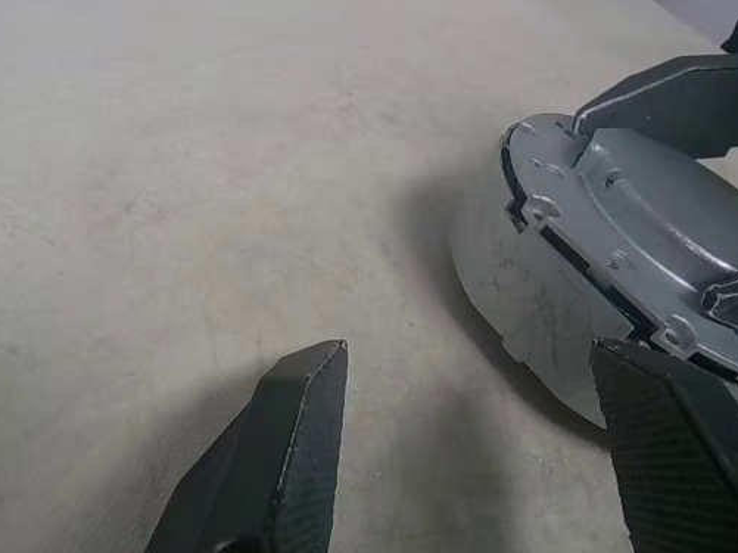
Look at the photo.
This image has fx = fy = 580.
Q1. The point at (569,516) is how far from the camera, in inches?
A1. 4.3 inches.

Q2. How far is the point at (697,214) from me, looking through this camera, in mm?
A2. 122 millimeters.

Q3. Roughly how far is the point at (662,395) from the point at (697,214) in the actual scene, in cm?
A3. 6.5 centimeters.

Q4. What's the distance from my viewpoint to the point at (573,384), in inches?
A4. 4.4 inches.

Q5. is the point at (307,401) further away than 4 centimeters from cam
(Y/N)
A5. Y.

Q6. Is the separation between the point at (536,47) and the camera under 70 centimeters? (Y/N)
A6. Y.

